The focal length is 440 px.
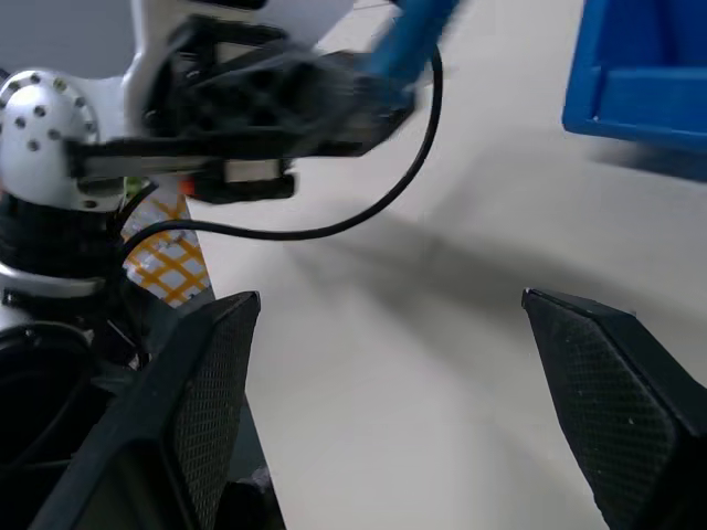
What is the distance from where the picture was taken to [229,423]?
0.260 ft

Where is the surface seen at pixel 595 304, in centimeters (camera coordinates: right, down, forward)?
(4.7, 0.7, 8.2)

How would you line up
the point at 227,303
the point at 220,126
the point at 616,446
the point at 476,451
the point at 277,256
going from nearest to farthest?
the point at 616,446 → the point at 227,303 → the point at 220,126 → the point at 476,451 → the point at 277,256

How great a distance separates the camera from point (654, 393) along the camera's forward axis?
0.061 meters

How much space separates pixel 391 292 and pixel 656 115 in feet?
0.469

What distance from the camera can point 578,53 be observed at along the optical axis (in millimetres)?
187

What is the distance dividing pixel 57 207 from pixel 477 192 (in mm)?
227

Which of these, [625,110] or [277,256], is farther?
[277,256]

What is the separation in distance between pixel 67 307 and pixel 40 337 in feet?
0.068

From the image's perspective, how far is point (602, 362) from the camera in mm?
71

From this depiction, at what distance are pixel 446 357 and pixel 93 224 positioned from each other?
20.0 cm

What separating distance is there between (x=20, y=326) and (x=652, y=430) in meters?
0.289

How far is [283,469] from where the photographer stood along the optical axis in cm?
22.0

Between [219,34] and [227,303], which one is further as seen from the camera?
[219,34]

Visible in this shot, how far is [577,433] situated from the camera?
80 millimetres

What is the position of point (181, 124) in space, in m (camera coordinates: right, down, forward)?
(-0.052, -0.044, 0.136)

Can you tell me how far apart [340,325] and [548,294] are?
169 millimetres

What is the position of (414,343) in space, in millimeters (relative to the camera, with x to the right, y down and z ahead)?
(33, 39, 216)

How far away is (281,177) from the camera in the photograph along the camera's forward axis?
0.162 metres

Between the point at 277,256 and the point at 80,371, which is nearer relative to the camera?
the point at 80,371

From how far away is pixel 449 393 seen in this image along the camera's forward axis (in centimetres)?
18.9

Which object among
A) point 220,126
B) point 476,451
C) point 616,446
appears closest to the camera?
point 616,446

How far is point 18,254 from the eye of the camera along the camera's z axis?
233mm
